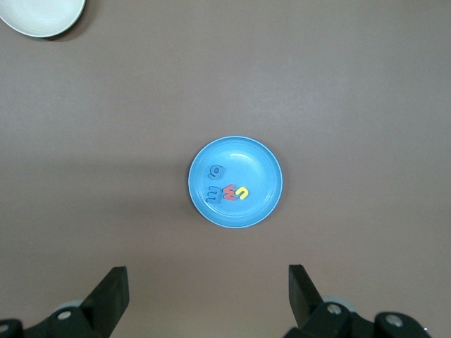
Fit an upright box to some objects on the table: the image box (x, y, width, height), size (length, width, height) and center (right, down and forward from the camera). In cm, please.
- blue plate: [188, 136, 95, 92]; [19.2, 19.2, 1.7]; [2.0, 2.9, 58.4] cm

